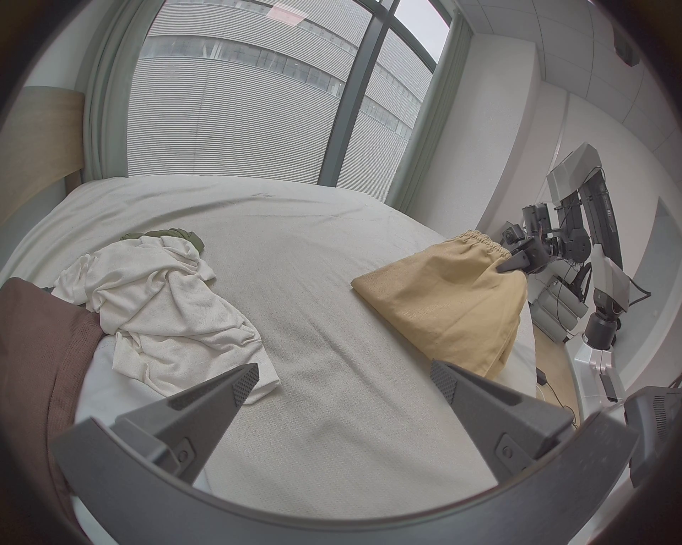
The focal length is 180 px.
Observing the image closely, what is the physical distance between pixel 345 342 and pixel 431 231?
106.6cm

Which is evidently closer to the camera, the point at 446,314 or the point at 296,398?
the point at 296,398

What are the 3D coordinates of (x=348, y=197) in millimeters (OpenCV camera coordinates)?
(54, -480, 1113)

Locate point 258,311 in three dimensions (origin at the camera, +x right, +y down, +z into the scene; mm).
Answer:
(-110, 52, 231)

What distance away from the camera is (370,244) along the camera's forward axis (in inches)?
21.20

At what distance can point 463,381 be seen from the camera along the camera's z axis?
0.199ft

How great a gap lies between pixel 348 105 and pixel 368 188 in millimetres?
742

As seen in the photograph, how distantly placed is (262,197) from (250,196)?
0.04 m

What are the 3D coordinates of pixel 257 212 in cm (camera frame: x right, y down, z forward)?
(-23.8, -17.5, 48.7)

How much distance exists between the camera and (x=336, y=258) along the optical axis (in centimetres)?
40.7

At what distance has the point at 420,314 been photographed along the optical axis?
0.25m

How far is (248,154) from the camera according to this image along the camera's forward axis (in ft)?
3.14

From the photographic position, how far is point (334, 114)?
44.08 inches

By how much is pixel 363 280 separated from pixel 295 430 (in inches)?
9.61

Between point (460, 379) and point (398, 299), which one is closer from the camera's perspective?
point (460, 379)

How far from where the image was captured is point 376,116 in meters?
1.20

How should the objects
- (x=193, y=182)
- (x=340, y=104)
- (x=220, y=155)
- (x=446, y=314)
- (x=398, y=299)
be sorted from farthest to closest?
1. (x=340, y=104)
2. (x=220, y=155)
3. (x=193, y=182)
4. (x=398, y=299)
5. (x=446, y=314)

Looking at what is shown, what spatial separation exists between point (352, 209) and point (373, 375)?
0.74m

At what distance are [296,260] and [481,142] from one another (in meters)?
2.11

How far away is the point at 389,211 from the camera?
1.13 meters

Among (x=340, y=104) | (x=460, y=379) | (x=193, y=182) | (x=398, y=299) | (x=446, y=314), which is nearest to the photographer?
(x=460, y=379)

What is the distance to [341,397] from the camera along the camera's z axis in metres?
0.17

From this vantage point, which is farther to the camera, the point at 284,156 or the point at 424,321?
the point at 284,156
